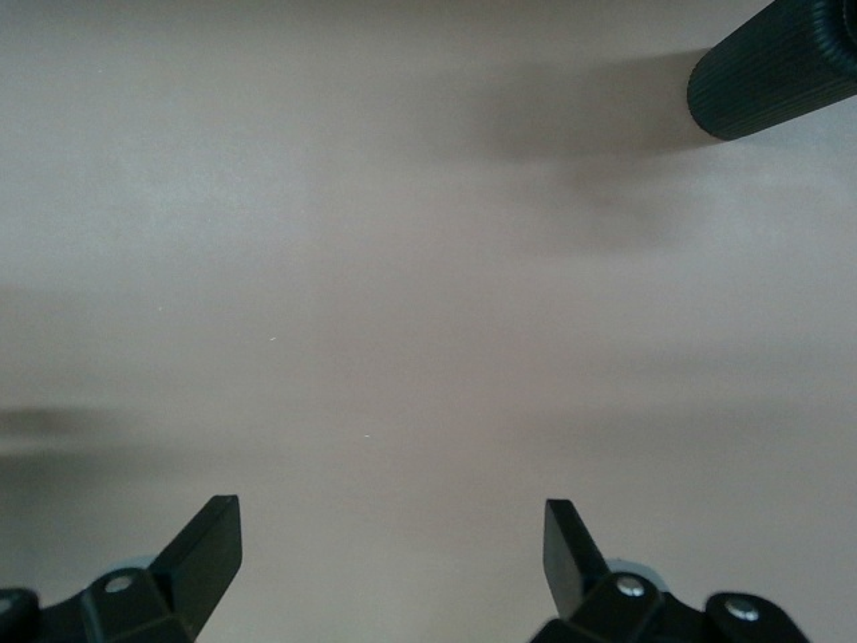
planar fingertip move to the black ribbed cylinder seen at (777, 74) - Right 278 mm, up 223 mm
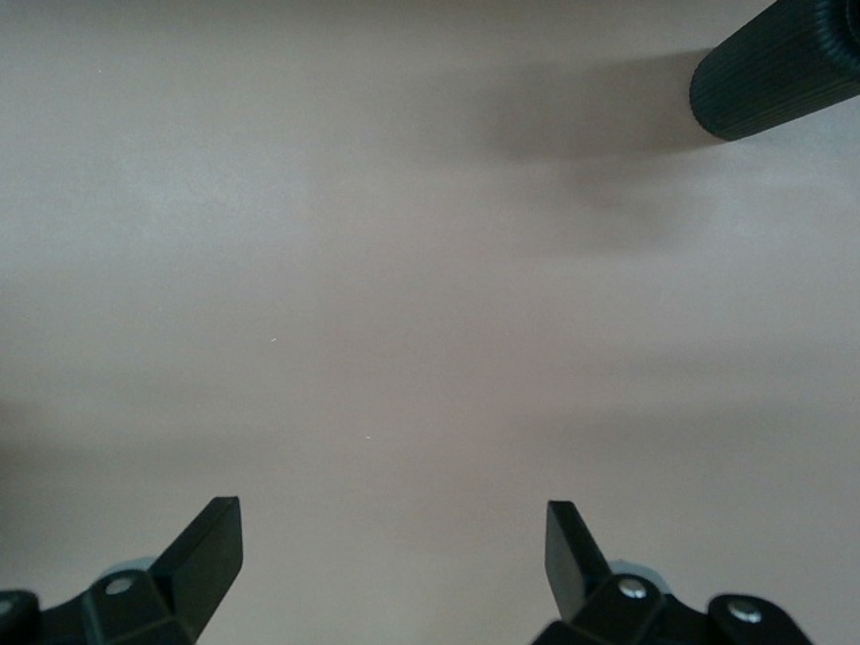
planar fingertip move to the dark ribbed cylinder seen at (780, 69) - Right 276 mm, up 226 mm
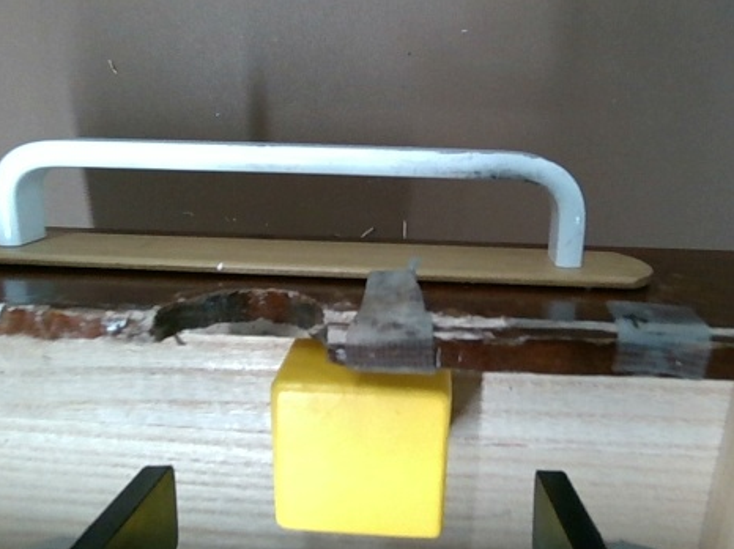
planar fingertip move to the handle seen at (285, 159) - Left 19 mm, up 87 mm
